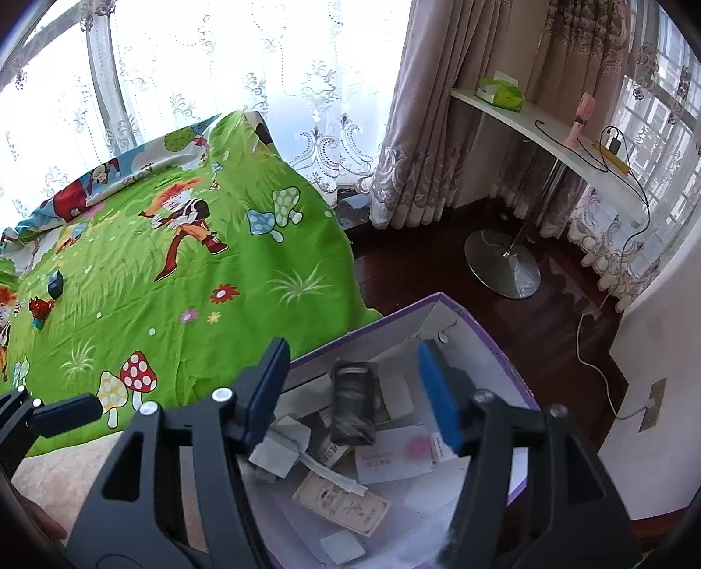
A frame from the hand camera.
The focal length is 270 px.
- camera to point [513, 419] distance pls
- Seen from the camera, point [513, 419] lies at a depth of 0.065m.
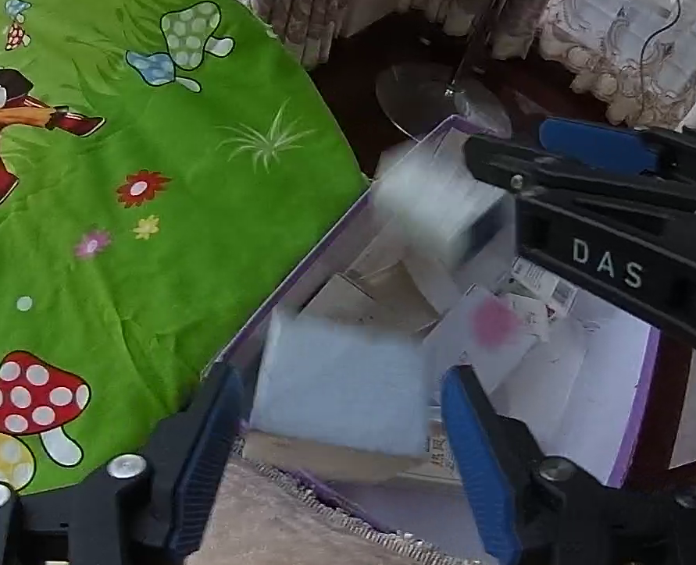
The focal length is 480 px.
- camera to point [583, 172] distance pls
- Seen from the camera, point [583, 172] lies at a depth of 0.118m.
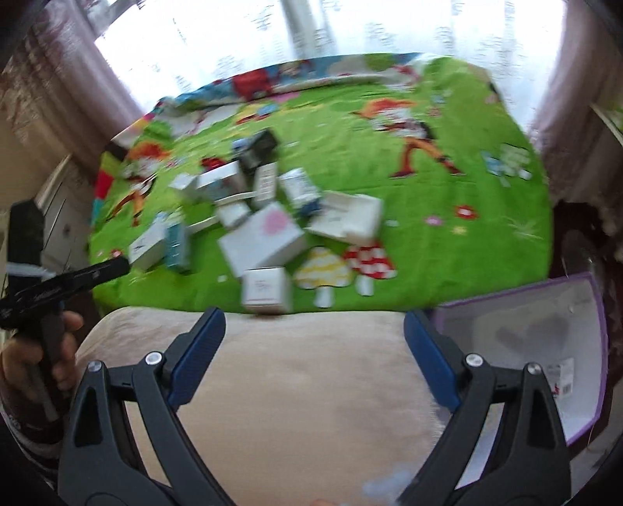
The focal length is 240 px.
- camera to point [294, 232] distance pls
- Seen from the camera, point [294, 232] lies at a depth of 0.267m.
